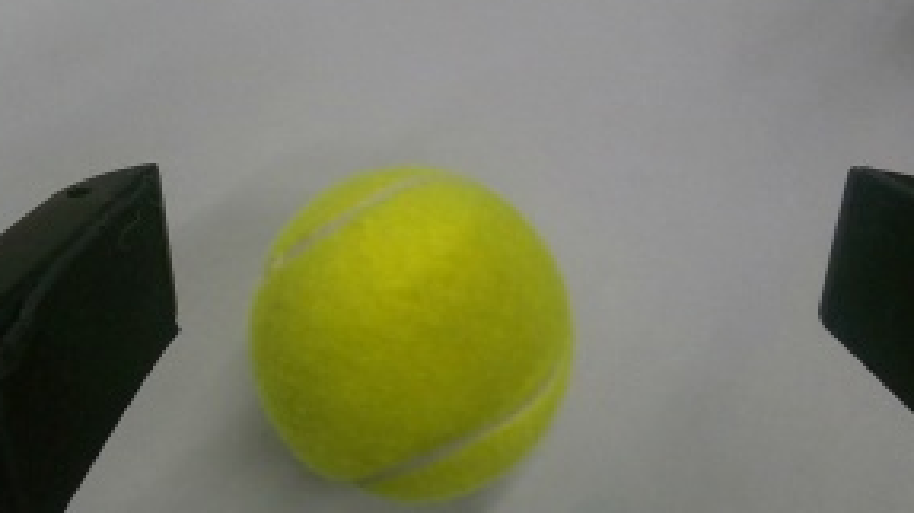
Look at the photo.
Question: I'm about to grab the yellow-green tennis ball. How wide is it (cm)? Just the number.
Answer: 6.0

Question: Depth of the yellow-green tennis ball from the viewer (cm)? Just the number.
Answer: 11.5

